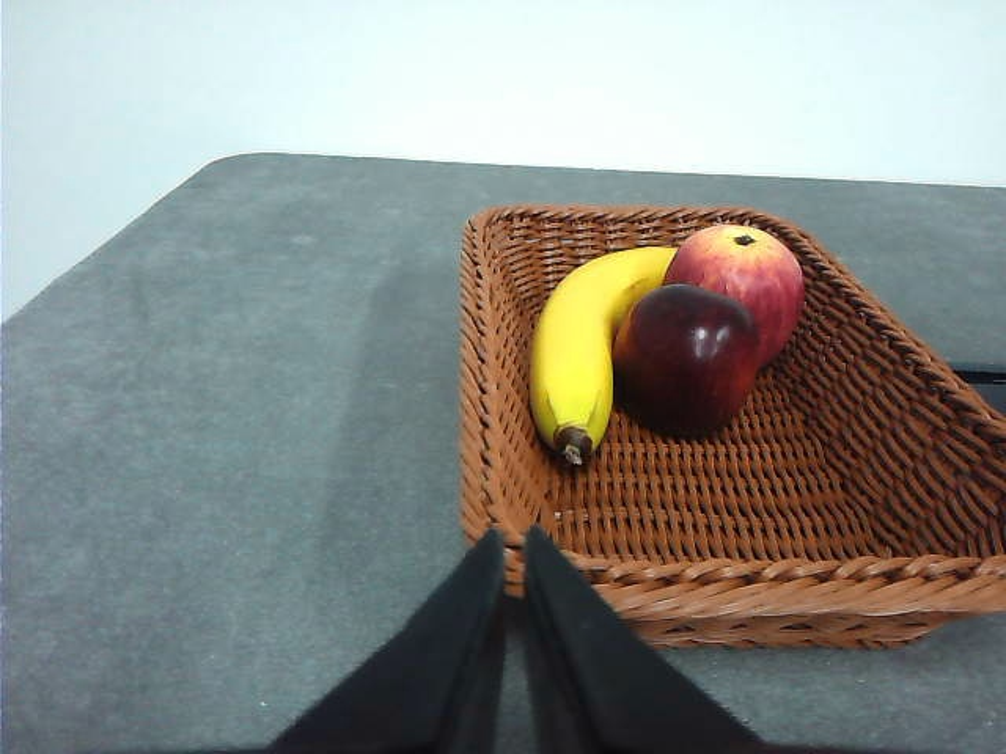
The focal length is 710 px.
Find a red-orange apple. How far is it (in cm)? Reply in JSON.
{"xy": [742, 263], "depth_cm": 33.8}
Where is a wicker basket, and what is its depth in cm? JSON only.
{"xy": [837, 519], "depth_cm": 28.6}
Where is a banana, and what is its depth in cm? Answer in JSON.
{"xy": [585, 310], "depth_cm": 33.9}
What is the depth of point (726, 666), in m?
0.238
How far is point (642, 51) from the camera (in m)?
0.647
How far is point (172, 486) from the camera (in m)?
0.299
